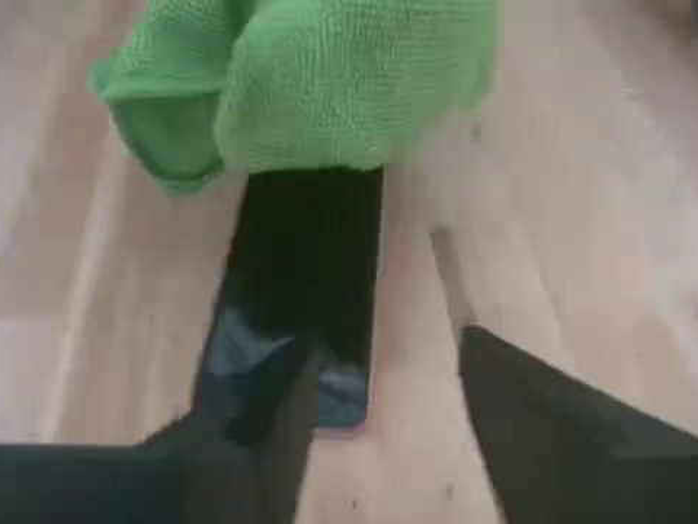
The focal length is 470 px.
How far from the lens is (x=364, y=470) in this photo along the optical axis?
178mm

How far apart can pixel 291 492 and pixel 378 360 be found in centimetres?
12.4

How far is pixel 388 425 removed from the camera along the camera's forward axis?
18.6 centimetres

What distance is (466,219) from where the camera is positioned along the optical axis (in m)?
0.234

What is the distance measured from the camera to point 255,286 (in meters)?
0.197

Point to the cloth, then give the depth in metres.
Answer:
(297, 74), 0.124 metres

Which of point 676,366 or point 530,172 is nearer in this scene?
point 676,366

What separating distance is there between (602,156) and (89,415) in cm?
27.7

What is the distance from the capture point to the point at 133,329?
0.218 m

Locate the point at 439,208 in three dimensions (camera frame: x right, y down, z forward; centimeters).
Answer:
(4.6, -2.7, 23.8)

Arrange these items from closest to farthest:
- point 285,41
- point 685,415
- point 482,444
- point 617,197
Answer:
1. point 482,444
2. point 285,41
3. point 685,415
4. point 617,197

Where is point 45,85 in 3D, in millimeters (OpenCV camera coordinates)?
(-210, -122, 321)

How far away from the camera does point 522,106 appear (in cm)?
27.1

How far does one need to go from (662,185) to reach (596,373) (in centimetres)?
11.0

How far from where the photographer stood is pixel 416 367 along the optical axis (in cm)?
19.7

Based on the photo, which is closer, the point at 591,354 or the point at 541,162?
the point at 591,354

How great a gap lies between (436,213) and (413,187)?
0.020 m

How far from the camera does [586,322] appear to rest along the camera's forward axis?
0.661 feet
